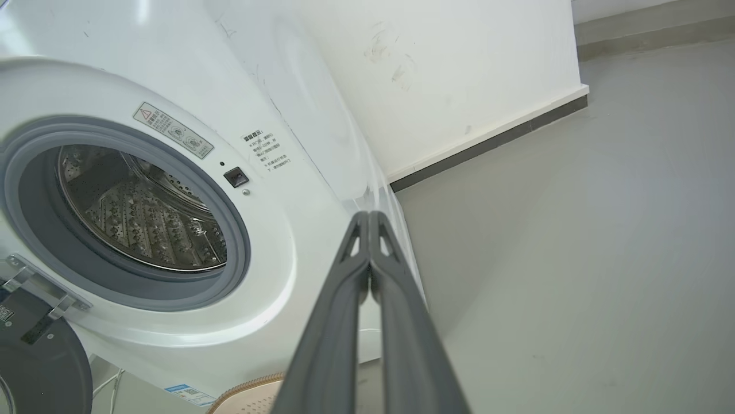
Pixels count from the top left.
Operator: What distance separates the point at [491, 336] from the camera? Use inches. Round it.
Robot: about 21 in
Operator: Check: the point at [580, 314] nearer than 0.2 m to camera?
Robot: no
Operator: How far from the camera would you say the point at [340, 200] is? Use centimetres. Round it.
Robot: about 36 cm
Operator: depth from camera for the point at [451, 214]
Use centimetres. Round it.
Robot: about 85 cm
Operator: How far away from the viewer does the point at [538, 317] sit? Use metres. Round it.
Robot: about 0.52 m
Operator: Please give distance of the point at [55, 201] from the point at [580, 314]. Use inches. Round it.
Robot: about 36 in
